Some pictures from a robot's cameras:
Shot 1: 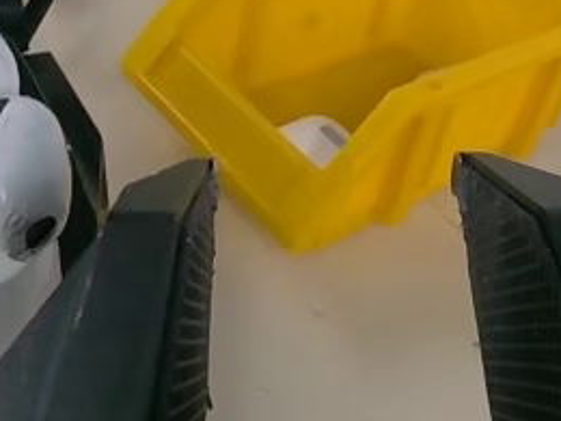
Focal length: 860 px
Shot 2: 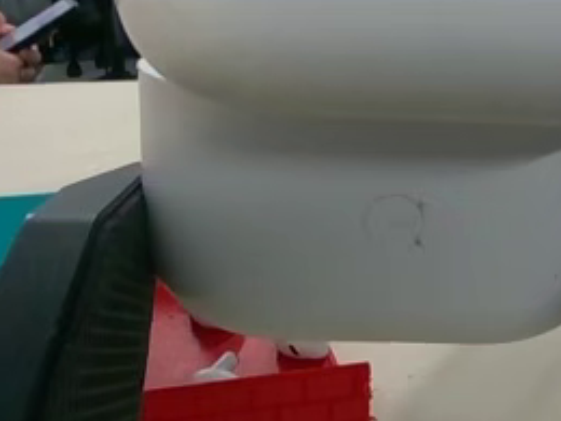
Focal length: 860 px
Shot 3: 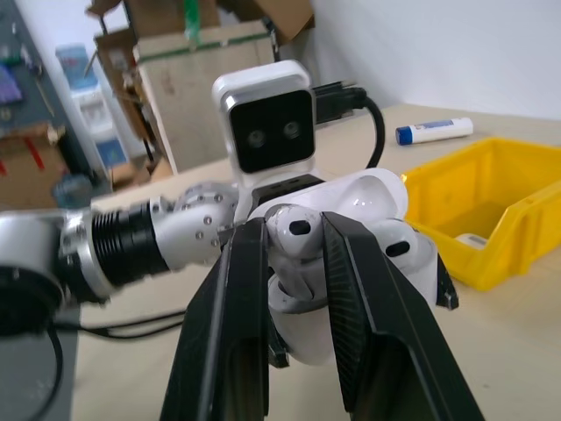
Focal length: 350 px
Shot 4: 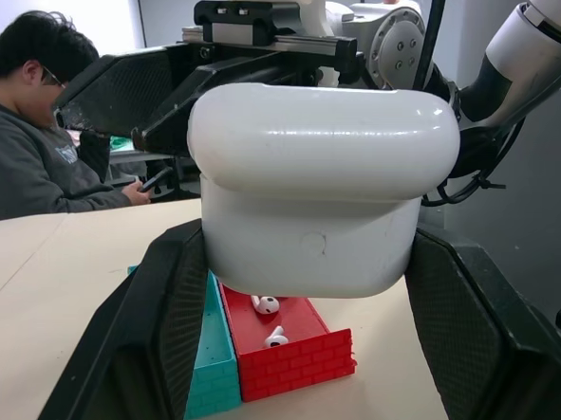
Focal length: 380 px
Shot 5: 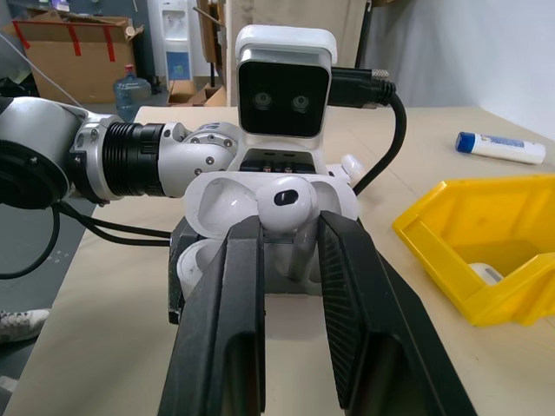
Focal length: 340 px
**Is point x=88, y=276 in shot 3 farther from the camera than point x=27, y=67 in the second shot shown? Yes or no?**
No.

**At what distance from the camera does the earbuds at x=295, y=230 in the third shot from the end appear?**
9.8 centimetres.

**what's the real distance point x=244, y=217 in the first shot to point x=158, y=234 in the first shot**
26.0 centimetres.

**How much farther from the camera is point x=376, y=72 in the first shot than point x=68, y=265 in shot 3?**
20.6 centimetres.

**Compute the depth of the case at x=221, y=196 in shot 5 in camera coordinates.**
12.6 centimetres.

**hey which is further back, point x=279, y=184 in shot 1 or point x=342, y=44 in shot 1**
Point x=342, y=44 in shot 1.

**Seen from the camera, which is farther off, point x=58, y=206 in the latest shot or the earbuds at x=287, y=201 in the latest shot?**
Point x=58, y=206 in the latest shot.

